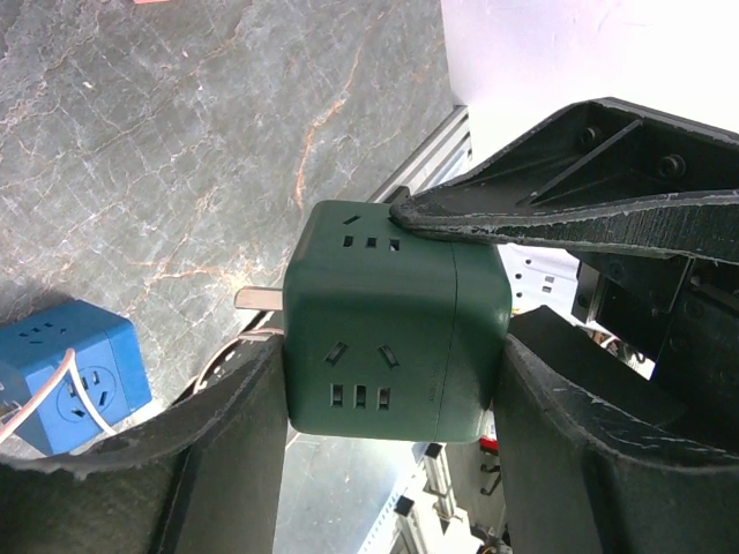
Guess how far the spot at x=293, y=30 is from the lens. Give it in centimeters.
The camera is 42.8 centimeters from the spot at x=293, y=30.
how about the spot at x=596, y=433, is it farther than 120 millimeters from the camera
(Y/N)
N
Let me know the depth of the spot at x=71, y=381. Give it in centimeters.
Around 26.8 centimeters.
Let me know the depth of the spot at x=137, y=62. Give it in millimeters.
324 millimeters or so.
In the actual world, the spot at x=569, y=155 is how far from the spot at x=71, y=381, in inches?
approx 10.4 inches
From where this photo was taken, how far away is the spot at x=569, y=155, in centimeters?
I'd say 16.0 centimeters.
